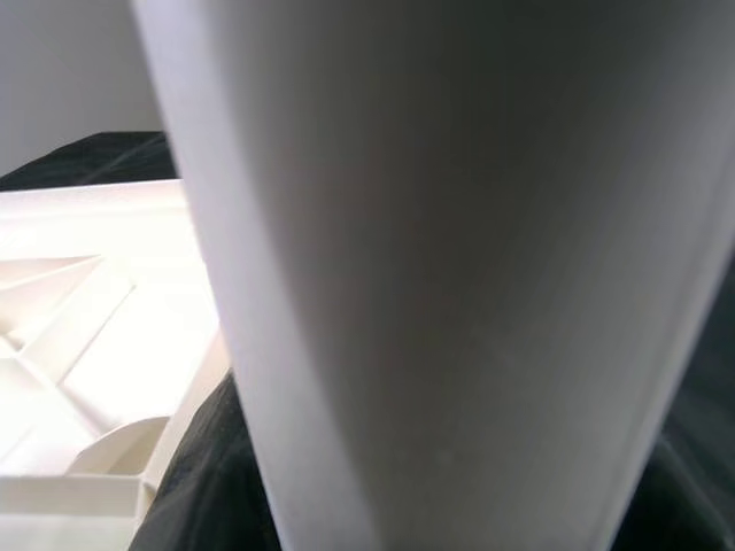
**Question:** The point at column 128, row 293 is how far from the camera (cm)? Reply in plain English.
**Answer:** Roughly 31.9 centimetres.

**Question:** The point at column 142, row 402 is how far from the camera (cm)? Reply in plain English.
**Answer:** Roughly 24.8 centimetres.

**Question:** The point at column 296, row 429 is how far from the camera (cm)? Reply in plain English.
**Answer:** Roughly 6.1 centimetres.

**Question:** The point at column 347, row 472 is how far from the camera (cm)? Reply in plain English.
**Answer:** Roughly 6.0 centimetres.

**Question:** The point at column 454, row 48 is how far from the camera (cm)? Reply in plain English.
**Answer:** Roughly 4.0 centimetres.

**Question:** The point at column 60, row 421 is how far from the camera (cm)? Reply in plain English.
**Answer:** Roughly 24.2 centimetres.

